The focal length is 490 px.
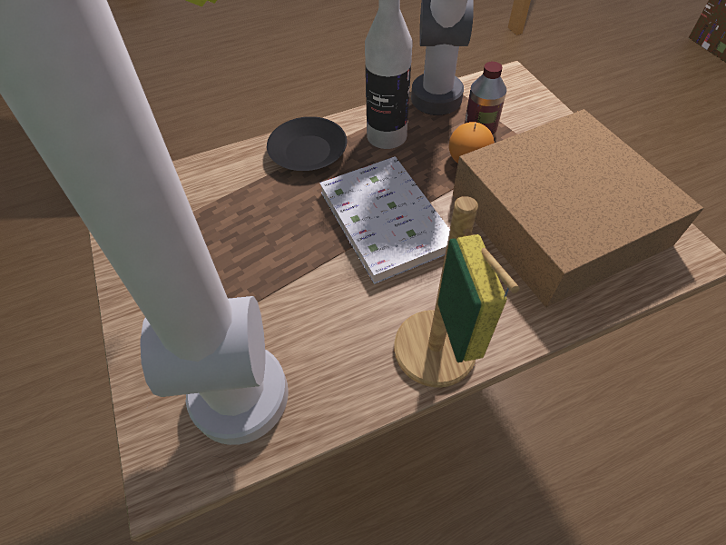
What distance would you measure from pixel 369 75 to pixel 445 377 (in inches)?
19.55

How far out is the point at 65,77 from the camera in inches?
10.22

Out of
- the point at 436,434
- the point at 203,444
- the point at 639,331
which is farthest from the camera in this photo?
the point at 639,331

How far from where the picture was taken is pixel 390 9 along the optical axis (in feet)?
2.368

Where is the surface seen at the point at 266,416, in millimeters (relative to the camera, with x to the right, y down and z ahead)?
(-118, 175, 597)

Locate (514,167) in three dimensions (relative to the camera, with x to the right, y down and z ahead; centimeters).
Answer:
(23.2, -16.1, 75.4)

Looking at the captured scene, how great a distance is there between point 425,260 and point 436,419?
0.907 meters

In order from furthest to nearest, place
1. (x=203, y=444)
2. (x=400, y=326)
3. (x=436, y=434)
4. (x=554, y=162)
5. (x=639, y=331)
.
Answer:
1. (x=639, y=331)
2. (x=436, y=434)
3. (x=554, y=162)
4. (x=400, y=326)
5. (x=203, y=444)

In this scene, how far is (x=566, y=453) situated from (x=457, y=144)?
1.070 metres

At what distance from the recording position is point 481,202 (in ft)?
2.506

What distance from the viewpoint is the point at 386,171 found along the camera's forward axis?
0.843m

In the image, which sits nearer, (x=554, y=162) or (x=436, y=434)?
(x=554, y=162)

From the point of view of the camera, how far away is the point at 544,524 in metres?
1.347

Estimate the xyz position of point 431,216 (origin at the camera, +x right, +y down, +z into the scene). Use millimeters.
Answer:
(109, -89, 782)

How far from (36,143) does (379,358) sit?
480mm

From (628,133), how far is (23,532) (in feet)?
8.871

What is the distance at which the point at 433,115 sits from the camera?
96.2cm

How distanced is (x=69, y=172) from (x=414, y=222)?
21.32 inches

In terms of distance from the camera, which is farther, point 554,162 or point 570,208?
point 554,162

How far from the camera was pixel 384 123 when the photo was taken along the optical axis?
86.3 cm

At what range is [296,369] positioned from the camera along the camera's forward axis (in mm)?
668

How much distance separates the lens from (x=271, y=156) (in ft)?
2.867

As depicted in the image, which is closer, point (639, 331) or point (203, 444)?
point (203, 444)
